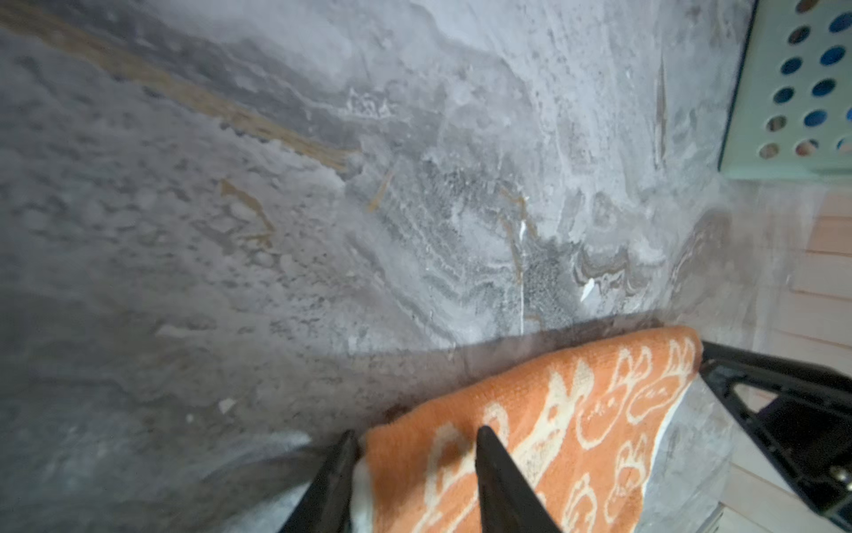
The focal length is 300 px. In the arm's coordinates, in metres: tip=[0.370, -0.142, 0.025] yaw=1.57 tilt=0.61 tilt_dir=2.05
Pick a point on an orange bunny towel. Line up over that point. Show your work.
Orange bunny towel: at (578, 409)
Spot straight below the gripper: (415, 447)
Gap right in the image ≈ 0.091 m
Gap up in the image ≈ -0.019 m (measured parallel to the ground, though from here the point appears above the landing spot)
Image right, in the arm's axes = (cos(yaw), sin(yaw)) = (cos(1.57), sin(1.57)) = (0.001, 1.000)
Image up, in the arm's axes = (-sin(yaw), cos(yaw)) = (-1.000, 0.001)
Move = gap right × image right + gap up × image up = 0.091 × (0.001, 1.000) + (-0.019) × (-1.000, 0.001) = (0.019, 0.091) m
Target = tip + move = (0.370, -0.142) + (0.019, 0.091) = (0.389, -0.051) m
Distance to move = √(0.019² + 0.091²) = 0.093 m
Already lined up (within 0.02 m)? 0.093 ≥ 0.02, so no
